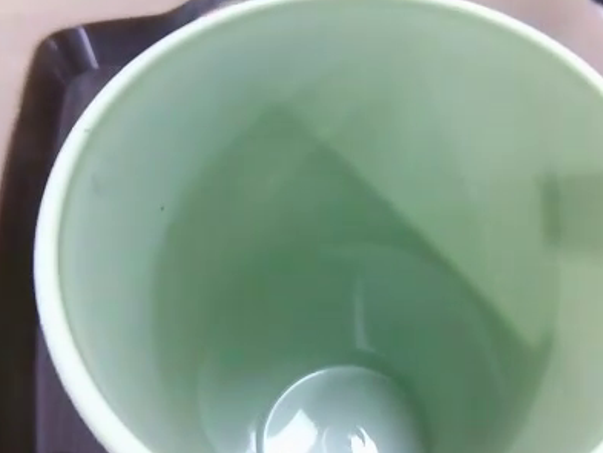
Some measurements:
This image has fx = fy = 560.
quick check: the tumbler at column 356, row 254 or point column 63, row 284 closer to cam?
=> point column 63, row 284
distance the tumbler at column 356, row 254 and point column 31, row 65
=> ~9.9 in
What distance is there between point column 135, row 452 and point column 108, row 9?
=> ~15.1 in
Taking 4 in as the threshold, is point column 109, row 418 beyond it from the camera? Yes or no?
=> no
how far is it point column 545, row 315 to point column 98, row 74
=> ~12.1 in
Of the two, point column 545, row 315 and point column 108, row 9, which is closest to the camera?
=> point column 545, row 315
